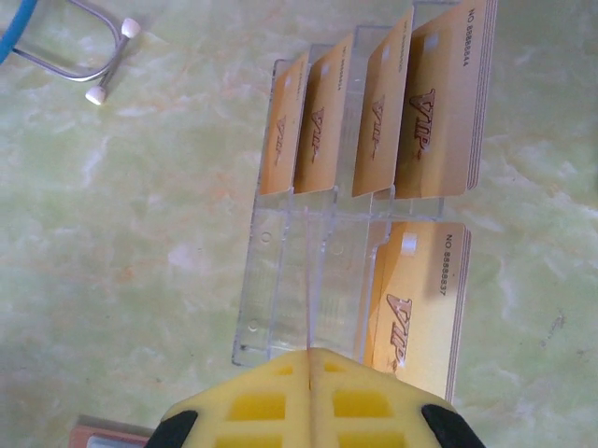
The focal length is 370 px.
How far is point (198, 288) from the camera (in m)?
0.262
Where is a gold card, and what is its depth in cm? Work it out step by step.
Pixel: (319, 149)
Endpoints: (313, 191), (332, 47)
Apparent size = √((332 − 313)² + (191 − 47)²) = 145 px
True size ≈ 8.8 cm
Distance from the camera = focal length × true size / apparent size = 370 × 8.8 / 145 = 22.5 cm
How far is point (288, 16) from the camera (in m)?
0.271
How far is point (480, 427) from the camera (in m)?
0.244
